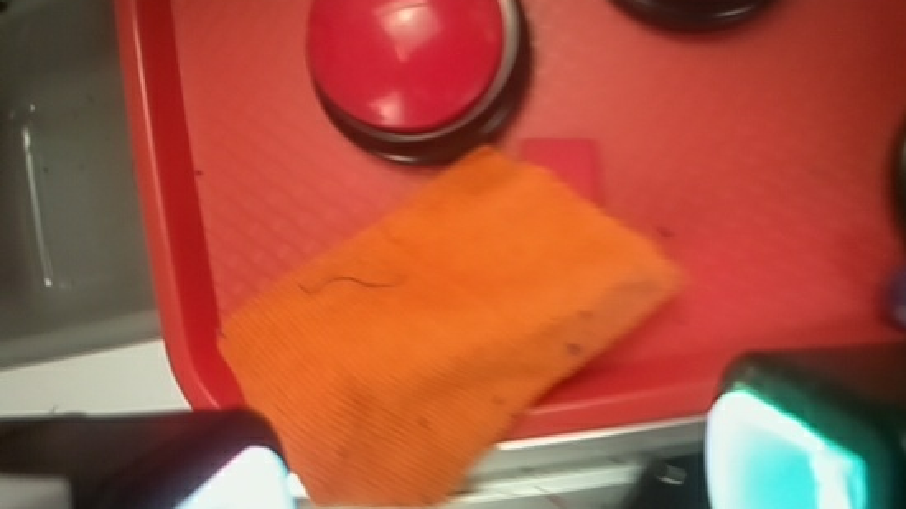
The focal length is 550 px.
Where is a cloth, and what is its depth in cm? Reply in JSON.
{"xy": [447, 322], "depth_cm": 19.4}
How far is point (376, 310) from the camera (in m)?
0.20
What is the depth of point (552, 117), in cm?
21.5
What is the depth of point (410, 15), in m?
0.19
